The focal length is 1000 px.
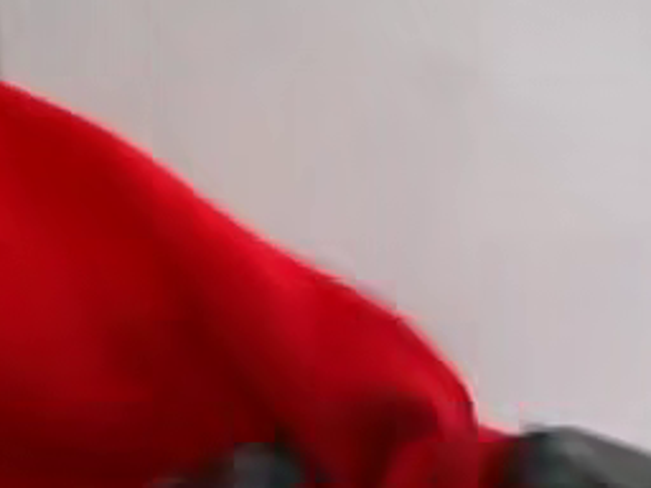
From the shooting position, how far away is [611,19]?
0.677 ft

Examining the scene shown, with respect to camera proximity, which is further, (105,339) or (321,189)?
(321,189)

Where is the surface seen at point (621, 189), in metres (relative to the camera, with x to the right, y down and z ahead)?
(0.060, -0.011, 0.204)

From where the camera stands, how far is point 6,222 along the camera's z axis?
0.312 ft

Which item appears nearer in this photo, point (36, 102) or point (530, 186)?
point (36, 102)

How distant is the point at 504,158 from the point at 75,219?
0.100 metres

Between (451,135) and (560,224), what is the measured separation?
33 mm

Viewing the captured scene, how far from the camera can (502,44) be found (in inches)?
7.18

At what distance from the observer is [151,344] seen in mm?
96

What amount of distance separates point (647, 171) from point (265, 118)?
3.98 inches

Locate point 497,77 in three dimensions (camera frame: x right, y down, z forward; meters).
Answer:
(0.030, -0.029, 0.180)

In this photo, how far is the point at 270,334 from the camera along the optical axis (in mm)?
96

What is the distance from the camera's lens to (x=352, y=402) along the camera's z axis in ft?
0.310

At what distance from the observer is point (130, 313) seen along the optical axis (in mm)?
96

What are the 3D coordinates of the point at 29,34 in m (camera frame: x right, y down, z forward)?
(-0.035, -0.024, 0.120)

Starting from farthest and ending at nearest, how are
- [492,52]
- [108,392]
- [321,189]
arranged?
[492,52] > [321,189] > [108,392]

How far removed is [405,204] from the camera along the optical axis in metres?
0.162

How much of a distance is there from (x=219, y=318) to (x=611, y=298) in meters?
0.122

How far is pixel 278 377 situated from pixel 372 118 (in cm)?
7.2

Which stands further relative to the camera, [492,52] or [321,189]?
[492,52]

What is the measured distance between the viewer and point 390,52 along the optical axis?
16.3 cm

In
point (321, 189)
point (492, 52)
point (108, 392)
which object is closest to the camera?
point (108, 392)
